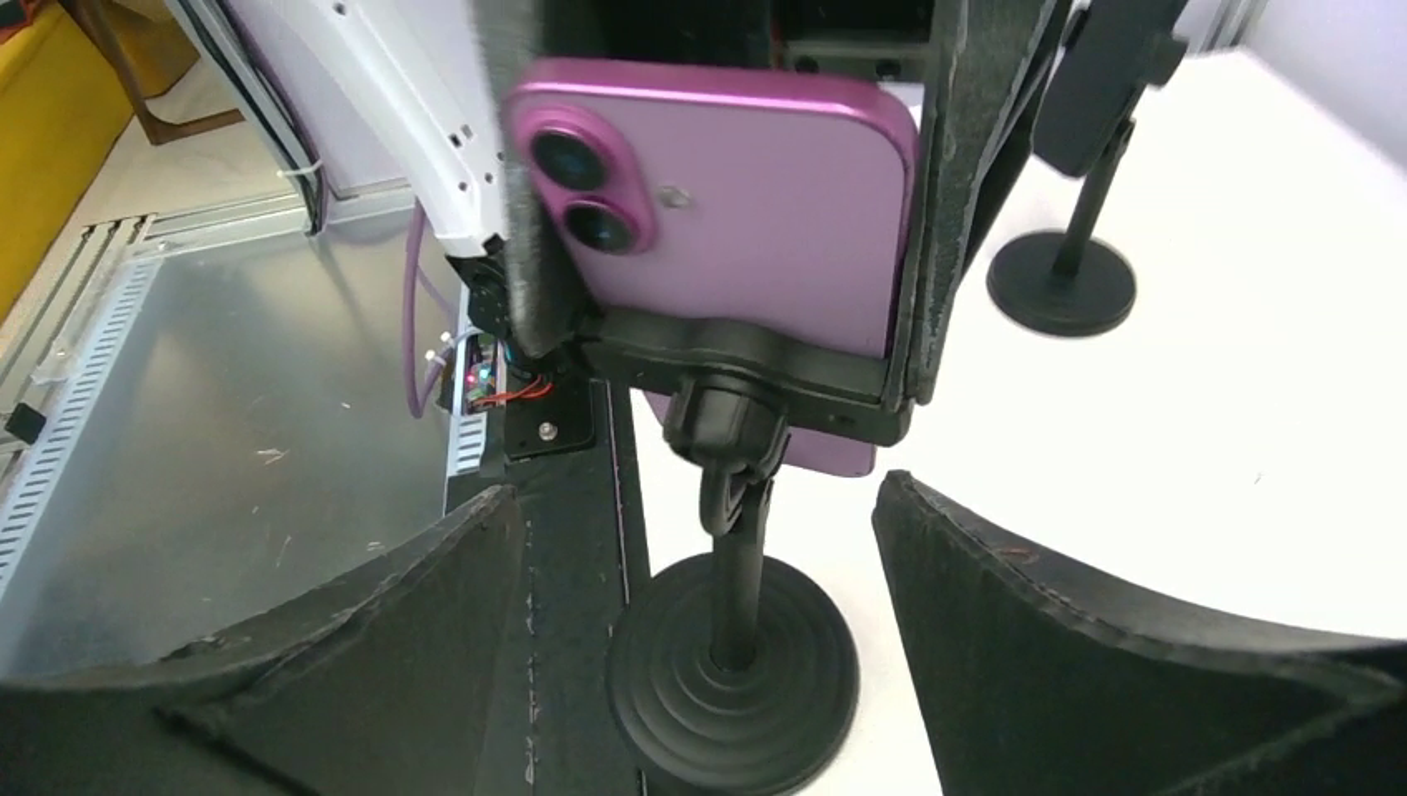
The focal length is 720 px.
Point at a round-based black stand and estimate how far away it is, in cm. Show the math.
Pixel: (735, 733)
Edge pixels: (608, 675), (858, 675)
Size in pixels = 858 − 608 = 250 px
Physical size ≈ 14.1 cm
Distance from the camera = focal length × physical size / size in pixels = 720 × 14.1 / 250 = 40.6 cm
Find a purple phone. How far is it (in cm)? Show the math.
Pixel: (725, 174)
Edge pixels: (533, 176), (906, 223)
Size in pixels = √((906 − 533)² + (223 − 176)²) = 376 px
Physical size ≈ 6.5 cm
Distance from the camera = focal length × physical size / size in pixels = 720 × 6.5 / 376 = 12.4 cm
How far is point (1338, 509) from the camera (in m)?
0.448
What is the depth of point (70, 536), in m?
0.542
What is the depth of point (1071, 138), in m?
0.442
